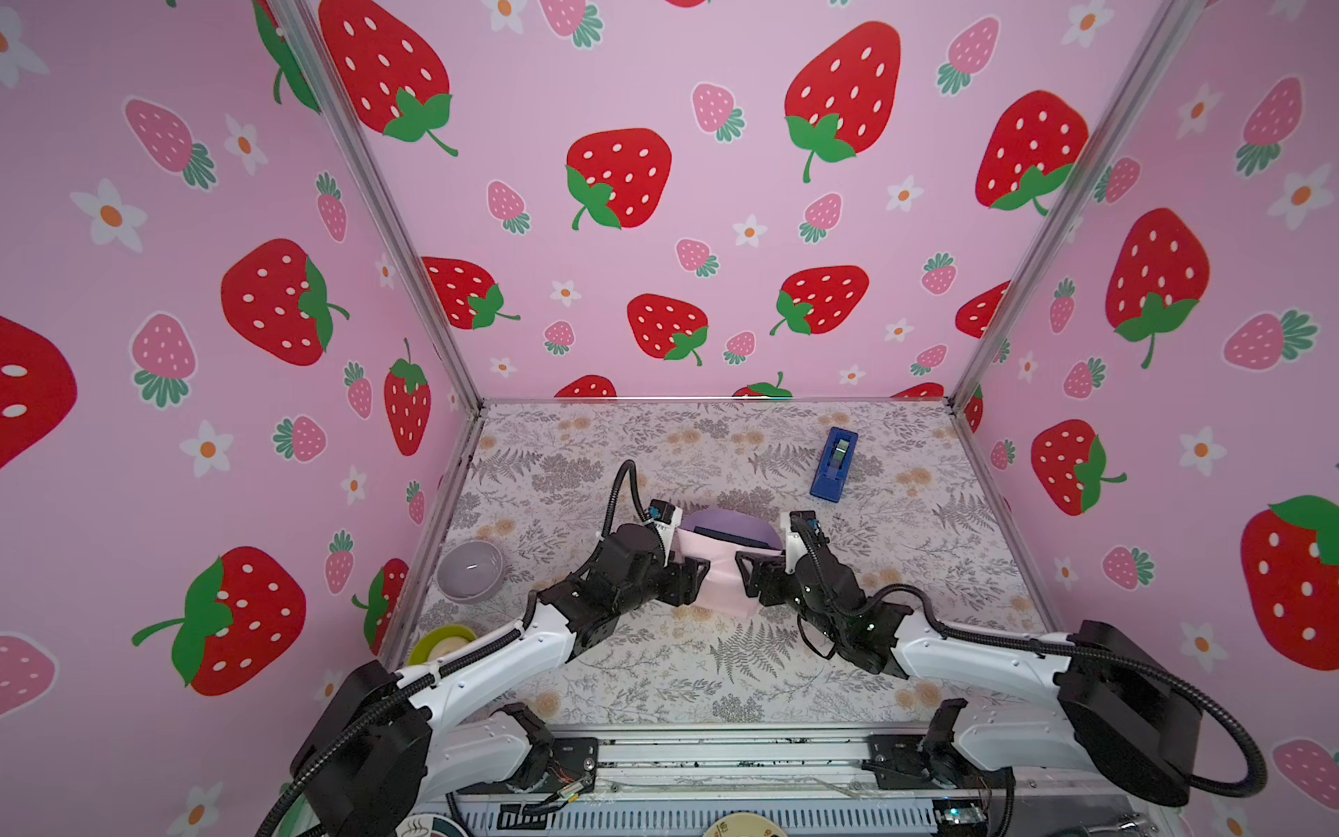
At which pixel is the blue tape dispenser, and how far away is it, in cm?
(833, 466), 104.5 cm
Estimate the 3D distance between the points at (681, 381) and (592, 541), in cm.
45.5
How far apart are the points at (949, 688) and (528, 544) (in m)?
0.784
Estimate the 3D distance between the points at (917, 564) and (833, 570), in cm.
42.3
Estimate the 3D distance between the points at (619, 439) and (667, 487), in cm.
17.9
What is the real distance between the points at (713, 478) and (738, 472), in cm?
5.7
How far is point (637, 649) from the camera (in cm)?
86.8
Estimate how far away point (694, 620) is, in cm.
90.0
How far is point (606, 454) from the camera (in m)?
1.146
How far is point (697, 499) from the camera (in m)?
1.060
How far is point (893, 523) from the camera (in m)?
1.029
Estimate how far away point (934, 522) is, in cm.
102.9
